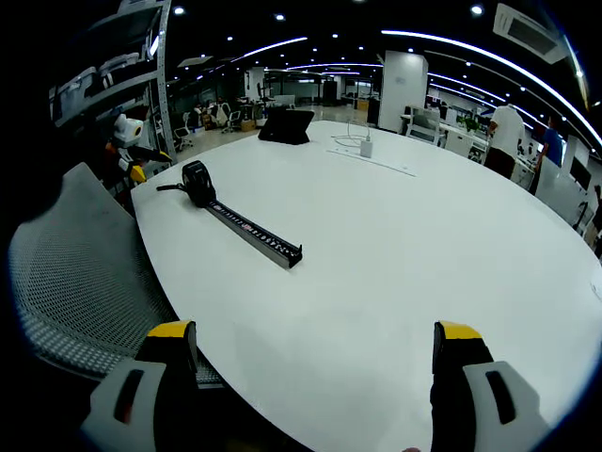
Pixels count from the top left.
### Is it the blade at [255, 233] or the point at [380, 168] that's closer to the camera?
The blade at [255, 233]

### How far back from the lens is the point at [238, 312]? (in centimetres) No need to be exact. Spell it out.
Twenty centimetres

### does the point at [356, 265] sit closer to the lens than the point at [235, 295] does
(Y/N)
N

### Hey, which is nearer the camera, the point at [444, 273] or the point at [212, 115]?
The point at [444, 273]

